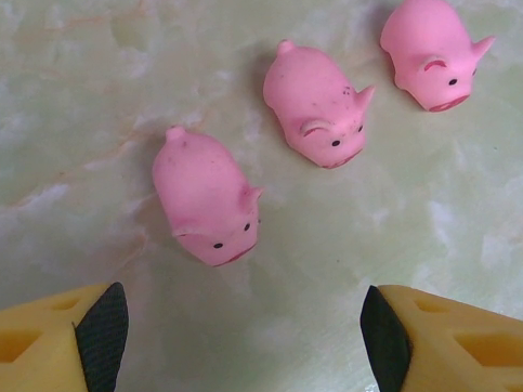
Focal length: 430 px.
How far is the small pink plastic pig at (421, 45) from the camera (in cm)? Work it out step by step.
Actual size ≈ 4.2 cm
Opposite edges: (387, 19), (472, 83)
Size in pixels = √((472 - 387)² + (83 - 19)²) = 106 px
Depth = focal length × actual size / size in pixels = 430 × 4.2 / 106 = 17.0 cm
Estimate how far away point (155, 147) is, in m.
0.17
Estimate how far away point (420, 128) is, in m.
0.18
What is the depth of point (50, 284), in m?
0.15
